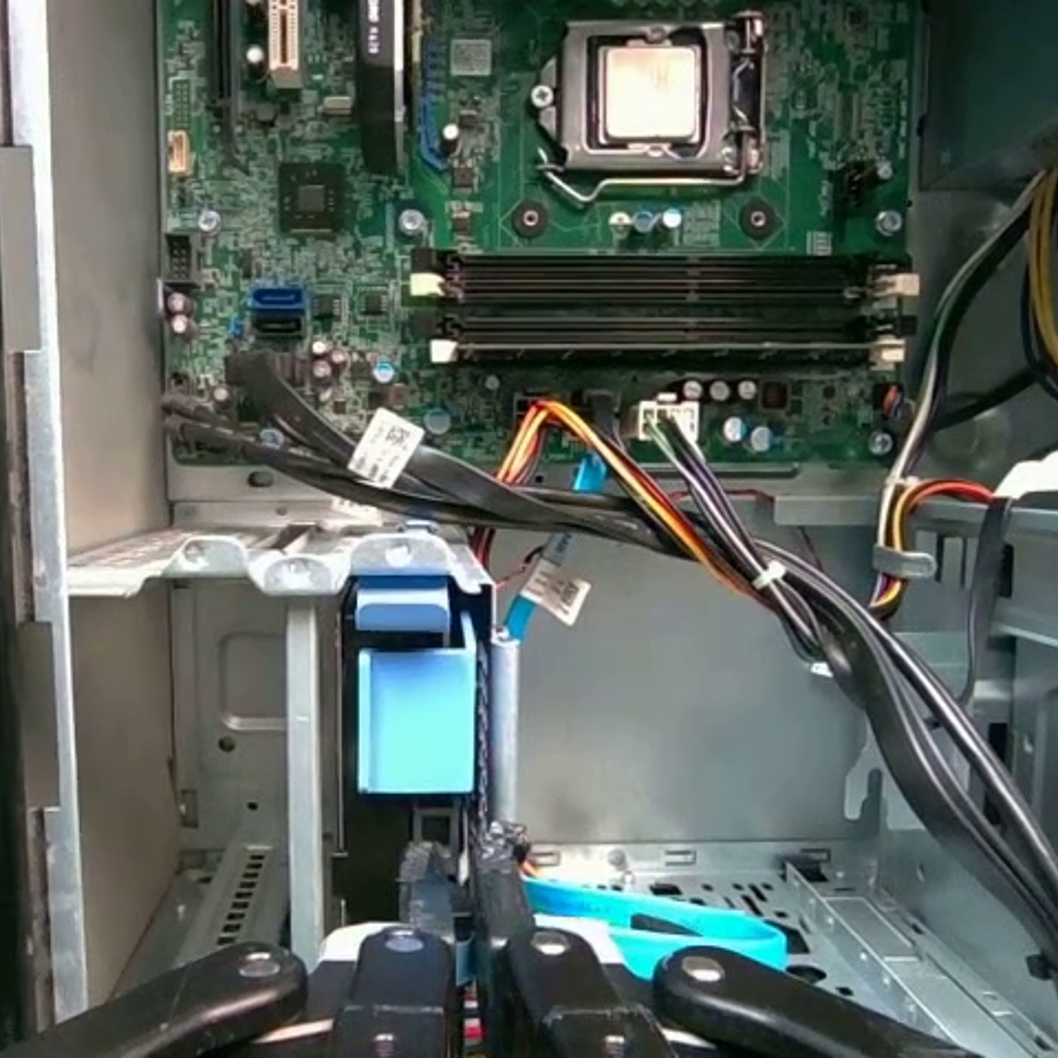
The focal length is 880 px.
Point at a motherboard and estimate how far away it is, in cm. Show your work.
Location: (470, 210)
Endpoints: (164, 235), (904, 235)
Span in pixels = 904 − 164 = 740 px
Actual span ≈ 24.2 cm
Distance = focal length × actual span / span in pixels = 880 × 24.2 / 740 = 28.8 cm
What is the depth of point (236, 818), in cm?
31.5
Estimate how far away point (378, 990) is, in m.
0.099
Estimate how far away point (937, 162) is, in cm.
28.3
